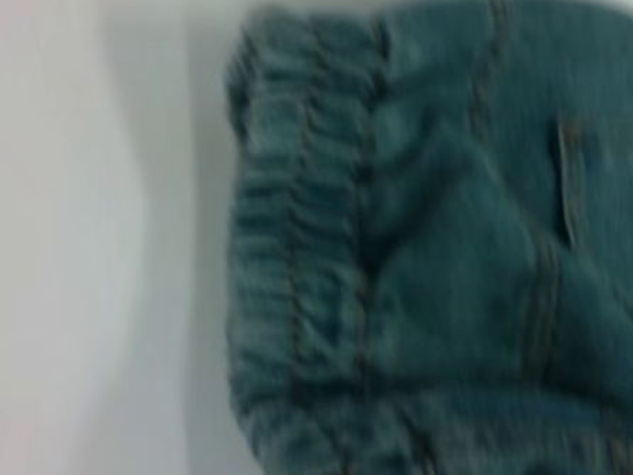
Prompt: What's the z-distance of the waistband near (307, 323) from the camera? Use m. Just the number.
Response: 0.238

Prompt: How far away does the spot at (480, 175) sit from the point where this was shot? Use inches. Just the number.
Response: 10.7

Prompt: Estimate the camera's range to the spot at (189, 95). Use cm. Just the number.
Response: 25.2

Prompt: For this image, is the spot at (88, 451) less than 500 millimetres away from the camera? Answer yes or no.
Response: Yes.

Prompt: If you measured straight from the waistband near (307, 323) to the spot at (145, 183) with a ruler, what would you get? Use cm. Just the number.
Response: 5.8

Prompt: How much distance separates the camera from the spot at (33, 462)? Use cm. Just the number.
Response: 20.8

